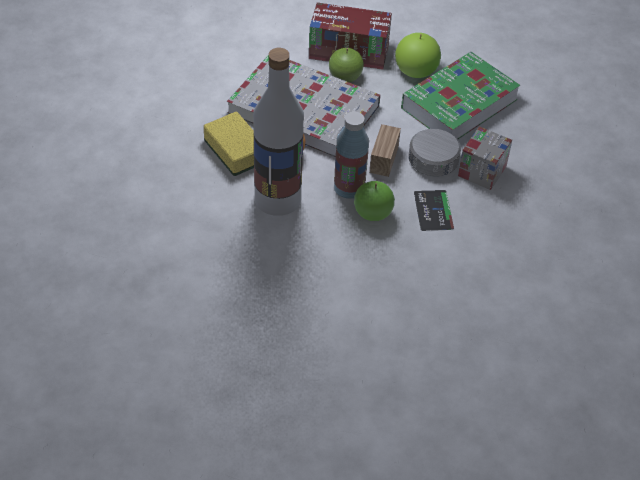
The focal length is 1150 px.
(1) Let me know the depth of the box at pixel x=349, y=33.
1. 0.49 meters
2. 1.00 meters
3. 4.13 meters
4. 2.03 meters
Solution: 4. 2.03 meters
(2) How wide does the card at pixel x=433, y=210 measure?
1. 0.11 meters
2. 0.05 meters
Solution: 2. 0.05 meters
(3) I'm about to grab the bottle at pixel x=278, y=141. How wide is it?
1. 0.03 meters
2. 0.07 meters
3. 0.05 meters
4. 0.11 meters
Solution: 2. 0.07 meters
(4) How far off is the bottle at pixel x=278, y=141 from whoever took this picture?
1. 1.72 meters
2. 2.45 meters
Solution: 1. 1.72 meters
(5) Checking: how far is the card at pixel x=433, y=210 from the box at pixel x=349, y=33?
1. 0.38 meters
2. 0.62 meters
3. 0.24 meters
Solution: 1. 0.38 meters
